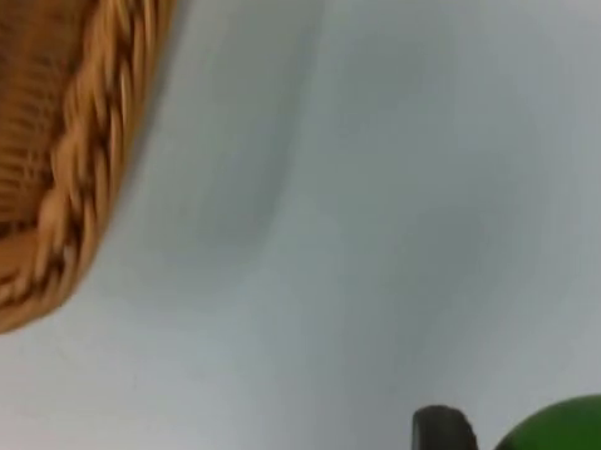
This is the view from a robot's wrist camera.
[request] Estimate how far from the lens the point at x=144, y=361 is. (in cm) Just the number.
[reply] 28.2
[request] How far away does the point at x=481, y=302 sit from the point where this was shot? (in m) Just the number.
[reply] 0.297
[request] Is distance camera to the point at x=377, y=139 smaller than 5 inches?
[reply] no
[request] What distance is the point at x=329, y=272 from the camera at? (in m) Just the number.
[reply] 0.292
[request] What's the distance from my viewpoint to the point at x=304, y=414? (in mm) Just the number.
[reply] 286
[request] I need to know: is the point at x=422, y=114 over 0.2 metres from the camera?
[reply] yes
